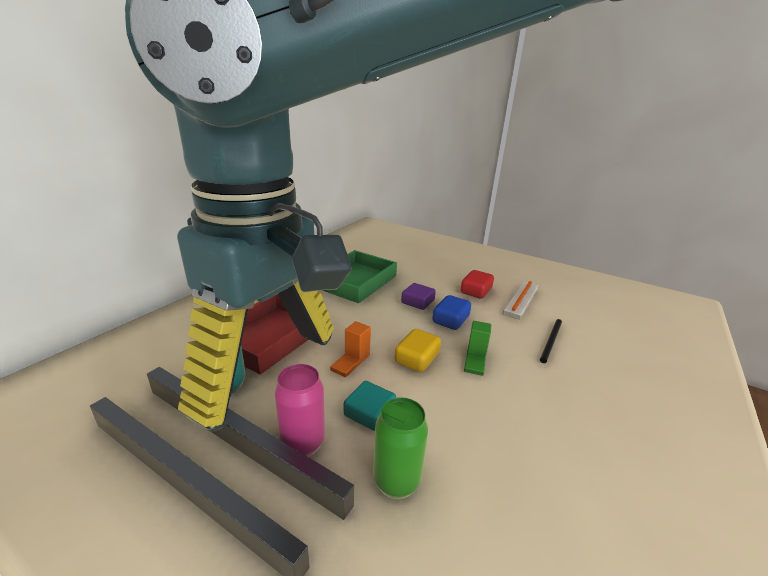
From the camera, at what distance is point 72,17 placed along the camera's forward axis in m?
0.440

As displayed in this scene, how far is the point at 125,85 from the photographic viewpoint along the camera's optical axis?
503 millimetres

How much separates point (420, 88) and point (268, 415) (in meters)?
1.032

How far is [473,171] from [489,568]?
164.0cm

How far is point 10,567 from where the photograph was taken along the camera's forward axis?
30.4cm

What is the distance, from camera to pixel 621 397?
1.628 ft

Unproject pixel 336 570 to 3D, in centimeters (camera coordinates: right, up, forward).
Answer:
(-3.7, -22.1, 30.9)

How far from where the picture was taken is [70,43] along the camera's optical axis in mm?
445

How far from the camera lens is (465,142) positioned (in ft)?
5.137

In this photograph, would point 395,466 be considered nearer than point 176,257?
Yes

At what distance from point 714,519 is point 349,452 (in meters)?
0.342

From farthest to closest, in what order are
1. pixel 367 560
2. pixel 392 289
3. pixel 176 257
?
1. pixel 392 289
2. pixel 176 257
3. pixel 367 560

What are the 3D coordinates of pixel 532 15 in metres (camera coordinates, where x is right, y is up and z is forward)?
(0.066, 0.121, 0.176)

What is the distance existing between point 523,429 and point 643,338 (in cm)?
31.3

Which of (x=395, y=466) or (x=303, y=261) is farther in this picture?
(x=395, y=466)

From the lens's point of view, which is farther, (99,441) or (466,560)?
(99,441)

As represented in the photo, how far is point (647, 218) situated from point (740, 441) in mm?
1523

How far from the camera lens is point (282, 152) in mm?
234

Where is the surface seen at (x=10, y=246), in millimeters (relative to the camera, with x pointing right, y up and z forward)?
(-426, 47, 450)

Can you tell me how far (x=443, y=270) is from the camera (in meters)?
0.803

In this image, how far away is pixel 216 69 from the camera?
0.145 meters

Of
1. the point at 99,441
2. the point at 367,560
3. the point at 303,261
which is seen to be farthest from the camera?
the point at 99,441

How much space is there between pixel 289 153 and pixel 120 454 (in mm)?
354
